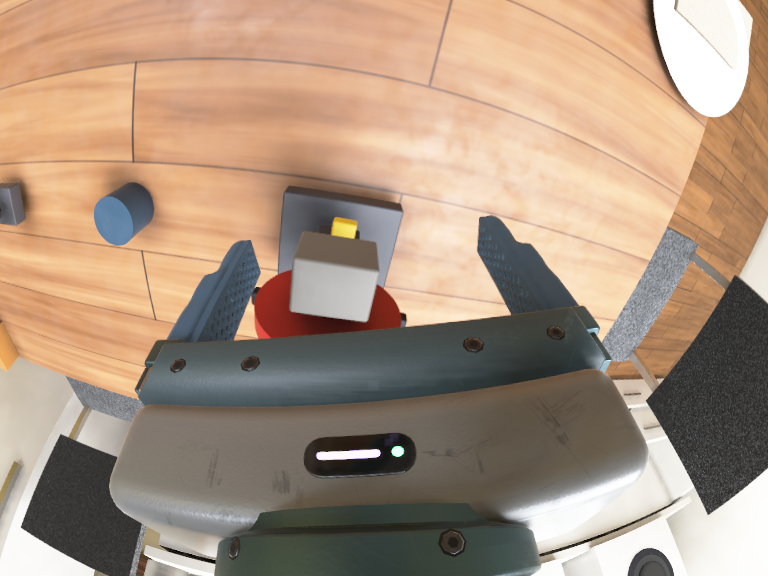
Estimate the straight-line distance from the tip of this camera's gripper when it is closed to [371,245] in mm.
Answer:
32

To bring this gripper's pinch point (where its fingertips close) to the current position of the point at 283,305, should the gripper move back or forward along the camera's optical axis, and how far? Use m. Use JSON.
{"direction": "forward", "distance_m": 0.052}

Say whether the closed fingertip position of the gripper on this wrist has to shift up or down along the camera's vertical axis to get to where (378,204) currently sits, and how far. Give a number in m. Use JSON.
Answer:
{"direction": "up", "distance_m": 0.054}

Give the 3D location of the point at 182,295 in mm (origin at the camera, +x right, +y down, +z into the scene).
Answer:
(-255, 9, 376)

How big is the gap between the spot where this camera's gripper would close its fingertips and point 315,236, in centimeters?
4.1

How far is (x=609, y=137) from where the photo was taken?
0.965 feet

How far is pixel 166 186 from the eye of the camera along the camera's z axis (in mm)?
299

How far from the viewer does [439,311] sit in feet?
1.356

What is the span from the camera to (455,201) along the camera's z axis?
1.098 feet

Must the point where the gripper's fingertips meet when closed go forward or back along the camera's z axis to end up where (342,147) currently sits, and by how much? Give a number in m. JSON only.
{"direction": "forward", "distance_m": 0.135}

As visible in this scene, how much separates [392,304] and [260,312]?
0.092 m

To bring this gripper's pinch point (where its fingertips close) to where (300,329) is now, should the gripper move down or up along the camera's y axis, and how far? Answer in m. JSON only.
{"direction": "down", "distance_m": 0.046}

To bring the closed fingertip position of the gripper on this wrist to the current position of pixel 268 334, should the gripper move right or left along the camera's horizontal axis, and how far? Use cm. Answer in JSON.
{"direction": "left", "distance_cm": 5.9}

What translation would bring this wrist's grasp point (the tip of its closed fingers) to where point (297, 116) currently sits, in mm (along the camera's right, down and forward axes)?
(-70, -136, 115)

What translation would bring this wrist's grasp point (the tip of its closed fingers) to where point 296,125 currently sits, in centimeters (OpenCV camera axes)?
(-7.2, -12.9, 12.0)

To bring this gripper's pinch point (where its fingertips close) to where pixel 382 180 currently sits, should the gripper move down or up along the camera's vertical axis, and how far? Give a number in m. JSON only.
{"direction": "up", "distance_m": 0.083}

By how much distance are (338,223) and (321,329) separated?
0.278 feet

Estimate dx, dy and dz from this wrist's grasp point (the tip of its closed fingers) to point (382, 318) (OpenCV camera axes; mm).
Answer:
(8, 42, 64)

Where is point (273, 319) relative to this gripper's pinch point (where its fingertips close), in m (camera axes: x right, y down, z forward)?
(-0.059, 0.041, 0.039)

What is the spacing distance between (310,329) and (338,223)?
8.6 cm
